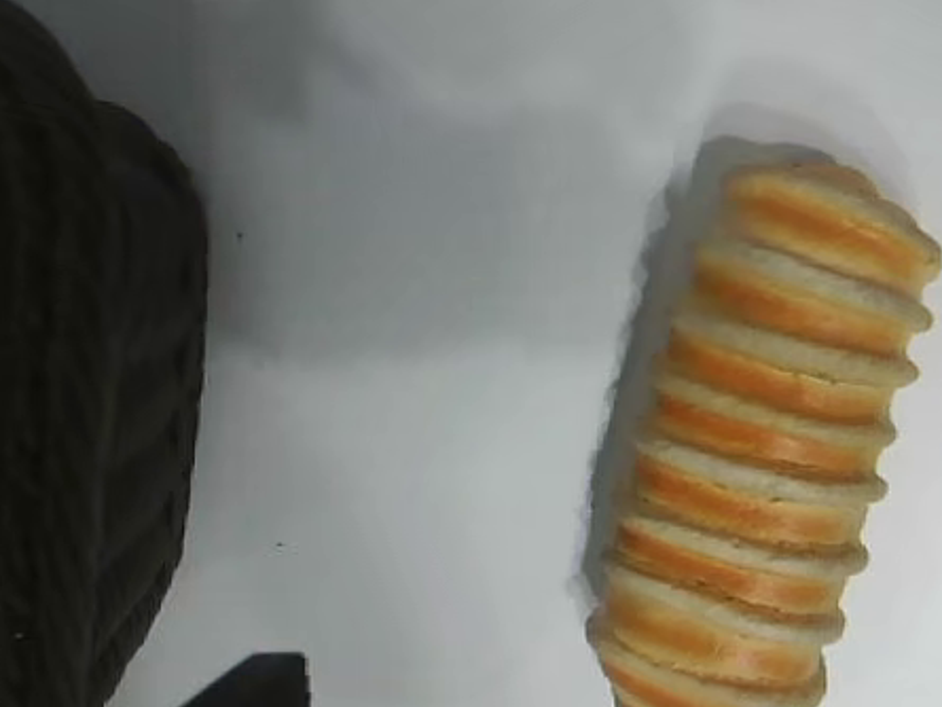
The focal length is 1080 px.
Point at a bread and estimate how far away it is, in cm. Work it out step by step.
Pixel: (733, 555)
Edges: (644, 421), (882, 487)
Apparent span = √((882 − 644)² + (487 − 421)²) = 247 px
Actual span ≈ 6.3 cm
Depth = focal length × actual span / apparent span = 1080 × 6.3 / 247 = 27.5 cm
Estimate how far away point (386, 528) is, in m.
0.316
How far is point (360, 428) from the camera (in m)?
0.310
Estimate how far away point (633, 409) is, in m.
0.307
